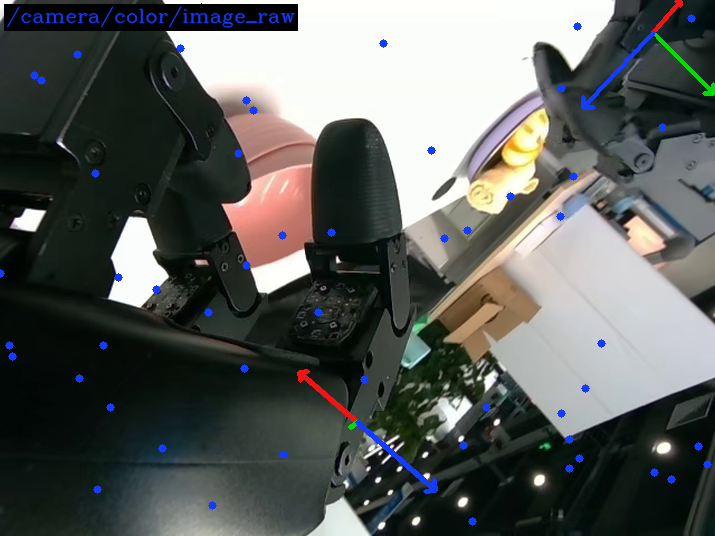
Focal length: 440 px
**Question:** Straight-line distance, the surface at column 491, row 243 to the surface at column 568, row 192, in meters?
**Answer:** They're about 0.39 m apart.

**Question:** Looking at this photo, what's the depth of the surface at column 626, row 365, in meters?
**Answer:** About 2.17 m.

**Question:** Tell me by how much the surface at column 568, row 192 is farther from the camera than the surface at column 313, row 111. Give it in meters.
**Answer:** The surface at column 568, row 192 is farther by 1.55 m.

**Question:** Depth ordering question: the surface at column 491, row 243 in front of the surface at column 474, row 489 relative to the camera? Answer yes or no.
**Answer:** Yes

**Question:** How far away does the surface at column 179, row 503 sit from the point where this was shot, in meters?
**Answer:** Maybe 0.06 m.

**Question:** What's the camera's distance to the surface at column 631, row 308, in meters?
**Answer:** Looks like 2.05 m.

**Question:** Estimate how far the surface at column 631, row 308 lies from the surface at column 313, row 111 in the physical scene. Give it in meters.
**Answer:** I get 2.17 m.

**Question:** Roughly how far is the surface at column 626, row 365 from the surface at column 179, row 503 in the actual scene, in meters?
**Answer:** I get 2.54 m.

